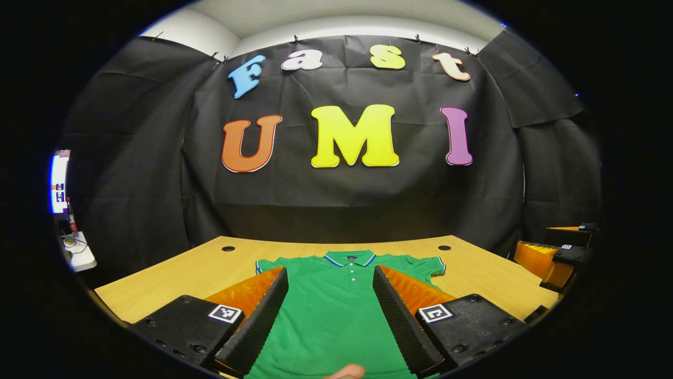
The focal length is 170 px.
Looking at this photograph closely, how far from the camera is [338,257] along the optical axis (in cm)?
49.7

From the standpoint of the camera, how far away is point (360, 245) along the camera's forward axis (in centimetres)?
60.7

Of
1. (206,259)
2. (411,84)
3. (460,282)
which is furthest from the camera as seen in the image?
(411,84)

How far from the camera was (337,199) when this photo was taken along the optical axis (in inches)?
24.36

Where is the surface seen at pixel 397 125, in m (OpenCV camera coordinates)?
(0.241, -0.299, 0.581)

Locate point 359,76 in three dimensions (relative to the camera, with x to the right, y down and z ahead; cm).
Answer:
(11.1, -60.3, 59.4)

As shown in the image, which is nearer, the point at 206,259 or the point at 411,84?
the point at 206,259

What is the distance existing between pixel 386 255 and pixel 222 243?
0.636 metres

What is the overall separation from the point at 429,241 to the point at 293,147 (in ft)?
2.274

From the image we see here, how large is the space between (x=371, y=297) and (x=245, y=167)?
0.683 m

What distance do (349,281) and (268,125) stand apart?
71.1cm

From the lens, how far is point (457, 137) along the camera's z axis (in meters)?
0.514

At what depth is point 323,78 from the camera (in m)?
0.608

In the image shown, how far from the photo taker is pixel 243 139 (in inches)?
24.93

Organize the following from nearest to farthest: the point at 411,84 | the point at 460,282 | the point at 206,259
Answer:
the point at 460,282, the point at 206,259, the point at 411,84

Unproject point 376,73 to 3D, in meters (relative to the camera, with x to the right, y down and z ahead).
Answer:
(0.187, -0.620, 0.581)

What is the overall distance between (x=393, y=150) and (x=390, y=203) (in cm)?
22.9

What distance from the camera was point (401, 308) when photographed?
0.073 metres

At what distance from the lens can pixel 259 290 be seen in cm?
9.3

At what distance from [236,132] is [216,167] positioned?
0.200 meters

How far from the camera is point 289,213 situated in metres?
0.625

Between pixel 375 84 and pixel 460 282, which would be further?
pixel 375 84
